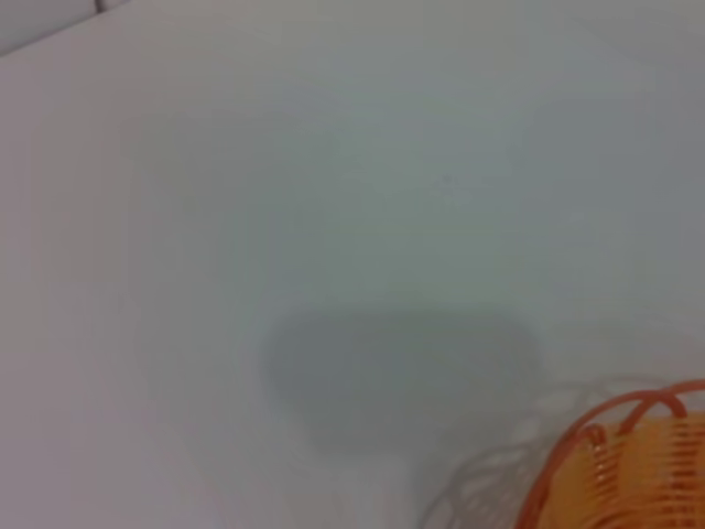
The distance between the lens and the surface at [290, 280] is 10.9 inches.
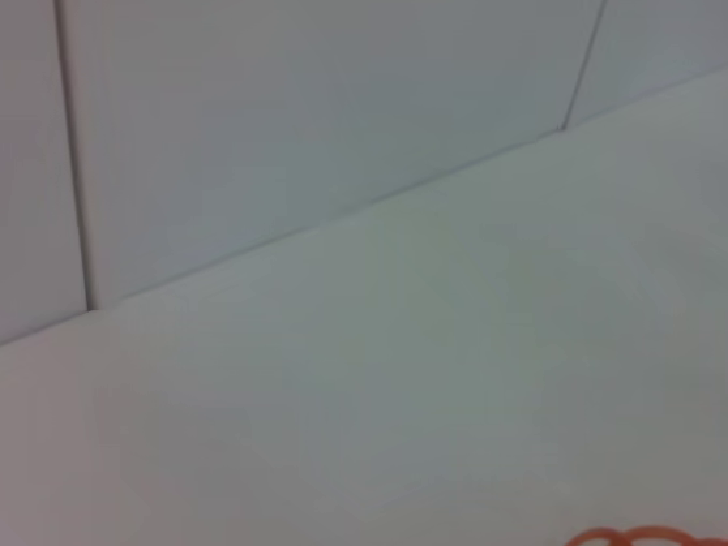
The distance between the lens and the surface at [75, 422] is 13.4 inches.
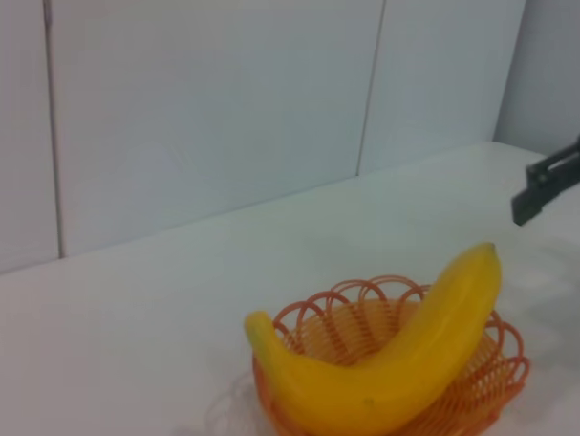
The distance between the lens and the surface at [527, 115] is 37.3 inches.
